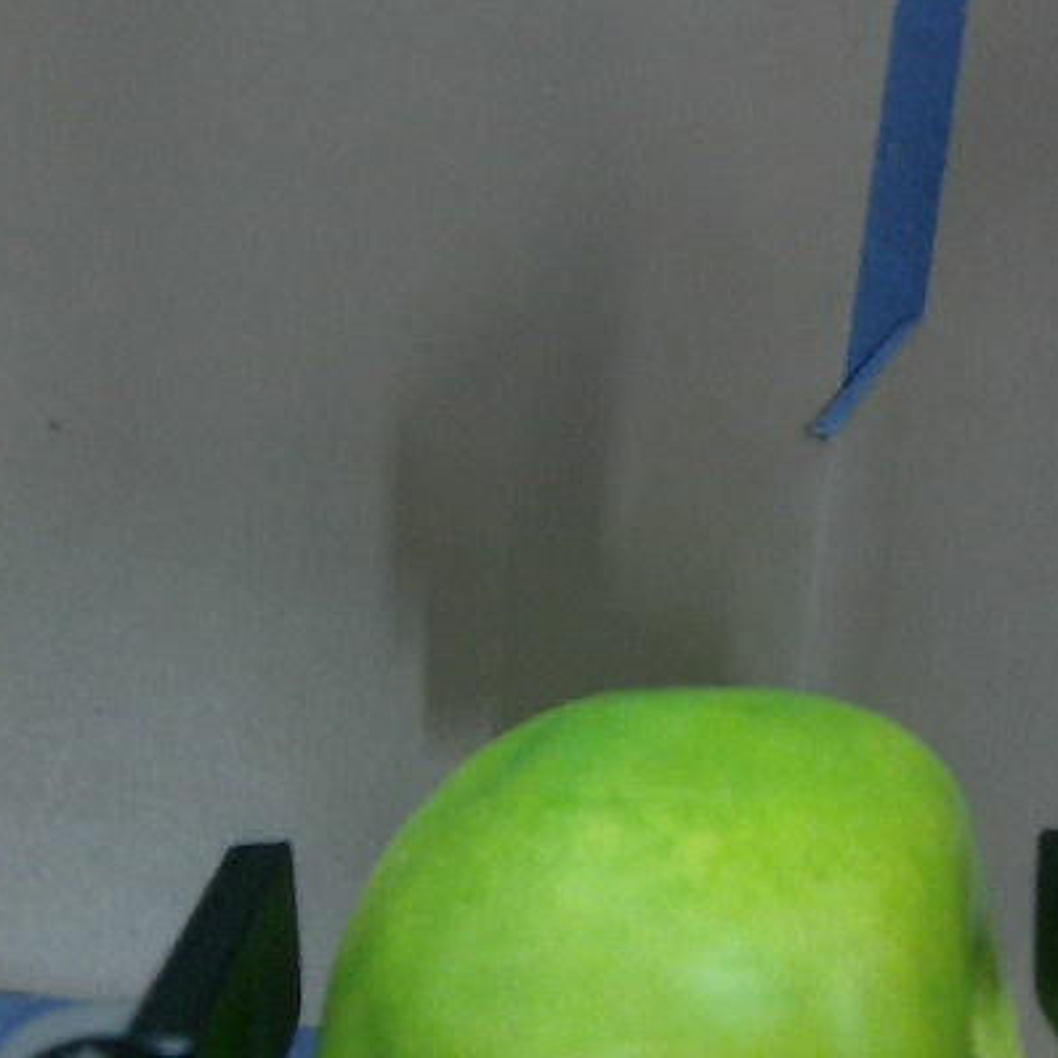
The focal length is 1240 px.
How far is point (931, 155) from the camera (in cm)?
17.1
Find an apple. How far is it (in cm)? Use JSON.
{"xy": [695, 870], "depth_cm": 13.0}
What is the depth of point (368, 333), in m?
0.173
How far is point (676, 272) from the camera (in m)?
0.172
